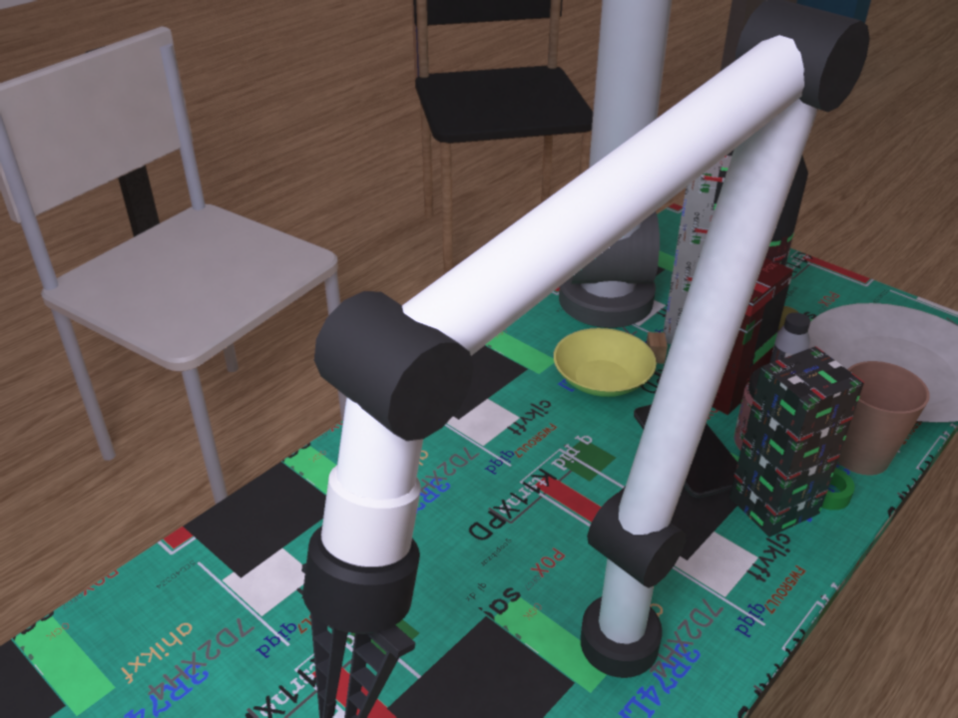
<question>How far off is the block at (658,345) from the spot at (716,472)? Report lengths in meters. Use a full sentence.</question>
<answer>The spot at (716,472) and the block at (658,345) are 0.22 m apart.</answer>
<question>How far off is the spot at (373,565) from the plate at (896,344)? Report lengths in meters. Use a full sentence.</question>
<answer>The plate at (896,344) and the spot at (373,565) are 0.99 m apart.</answer>
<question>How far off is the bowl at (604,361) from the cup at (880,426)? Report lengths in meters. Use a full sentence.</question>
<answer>The cup at (880,426) and the bowl at (604,361) are 0.36 m apart.</answer>
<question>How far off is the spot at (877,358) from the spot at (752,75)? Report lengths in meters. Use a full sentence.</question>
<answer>The spot at (752,75) and the spot at (877,358) are 0.79 m apart.</answer>
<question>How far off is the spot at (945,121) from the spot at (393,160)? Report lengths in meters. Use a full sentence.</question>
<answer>The spot at (393,160) and the spot at (945,121) are 2.11 m apart.</answer>
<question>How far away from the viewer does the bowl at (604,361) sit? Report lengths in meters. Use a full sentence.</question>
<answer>Looking through the camera, the bowl at (604,361) is about 1.23 m away.</answer>
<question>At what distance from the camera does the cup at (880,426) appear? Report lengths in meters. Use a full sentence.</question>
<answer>The distance between the lens and the cup at (880,426) is 1.01 m.</answer>
